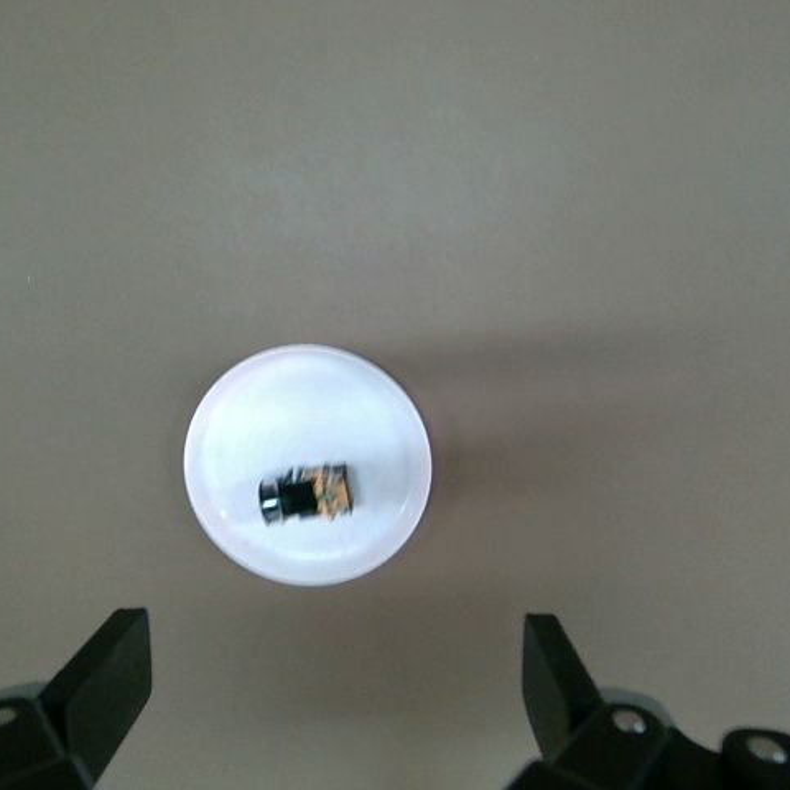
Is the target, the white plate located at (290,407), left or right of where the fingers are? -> left
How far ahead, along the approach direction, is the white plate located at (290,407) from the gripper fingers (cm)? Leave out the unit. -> 32.3
